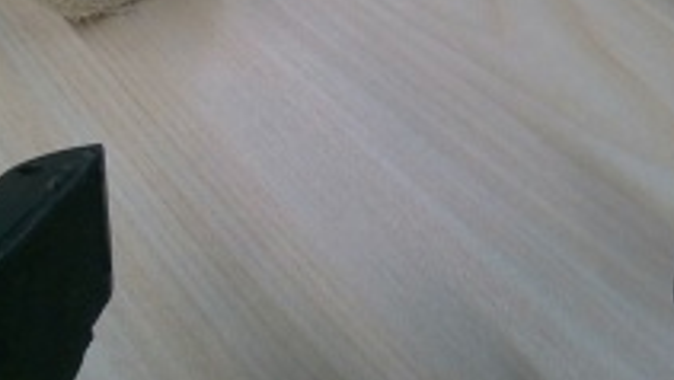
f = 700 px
Based on this photo, what's the distance between pixel (410, 177) and pixel (94, 46)?
a. 0.139 m
b. 0.083 m
c. 0.050 m
-> b
Distance of pixel (493, 55) from the lens?
a. 0.302 m
b. 0.166 m
-> b
Estimate how far from the lens pixel (193, 177) is.
a. 0.099 m
b. 0.151 m
-> b
From where this photo was taken, how far away is pixel (94, 46)?
a. 0.249 m
b. 0.166 m
-> b
Guess how far pixel (426, 250) is from the lens.
a. 0.041 m
b. 0.077 m
c. 0.144 m
-> c
Depth to pixel (138, 129), please.
a. 0.079 m
b. 0.309 m
c. 0.156 m
d. 0.040 m
-> c
